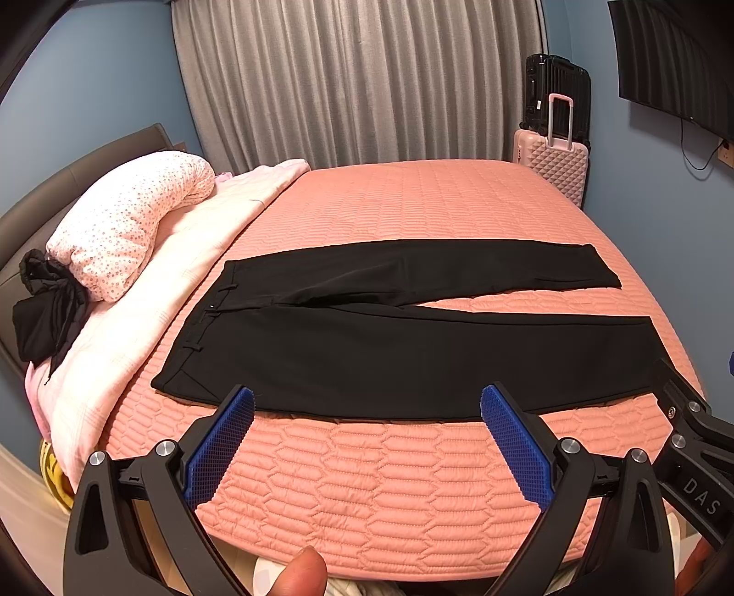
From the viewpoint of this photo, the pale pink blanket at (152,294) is 53.6 centimeters away.
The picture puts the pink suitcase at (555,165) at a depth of 107.3 centimeters.
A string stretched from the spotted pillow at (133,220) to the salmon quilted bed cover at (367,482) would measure 87.5 centimeters.
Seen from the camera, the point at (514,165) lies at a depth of 101.5 centimeters.
